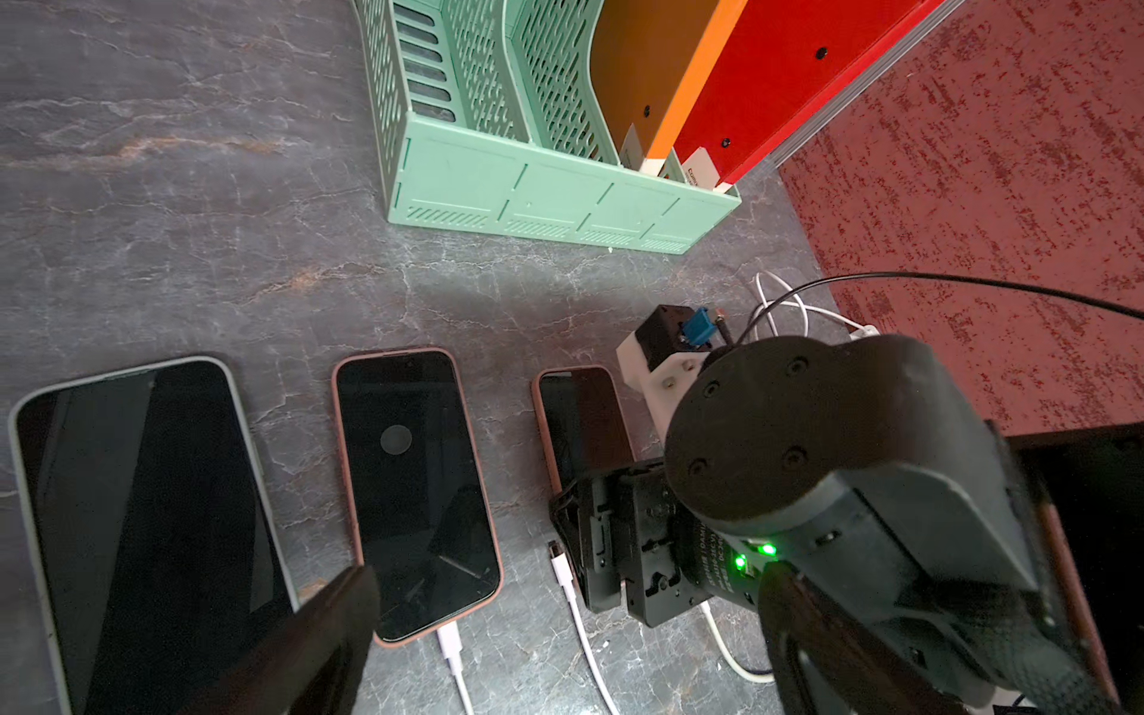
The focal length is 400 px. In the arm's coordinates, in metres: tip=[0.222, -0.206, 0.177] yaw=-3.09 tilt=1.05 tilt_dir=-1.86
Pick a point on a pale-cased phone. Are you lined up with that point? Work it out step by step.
Pale-cased phone: pixel (142, 526)
Spot straight below the gripper: (420, 580)
Error right in the image ≈ -0.121 m
Error up in the image ≈ 0.019 m
Image right, in the arm's axes = (cos(yaw), sin(yaw)) = (cos(-3.09), sin(-3.09)) = (-0.999, -0.052)
Image up, in the arm's axes = (-sin(yaw), cos(yaw)) = (0.052, -0.999)
Move = error right × image right + error up × image up = -0.121 × (-0.999, -0.052) + 0.019 × (0.052, -0.999) = (0.122, -0.013) m
New position = tip + move = (0.222, -0.206) + (0.122, -0.013) = (0.344, -0.219) m
Length of the move = √(0.122² + (-0.013)²) = 0.123 m
Lined up (within 0.02 m)? 0.123 ≥ 0.02, so no
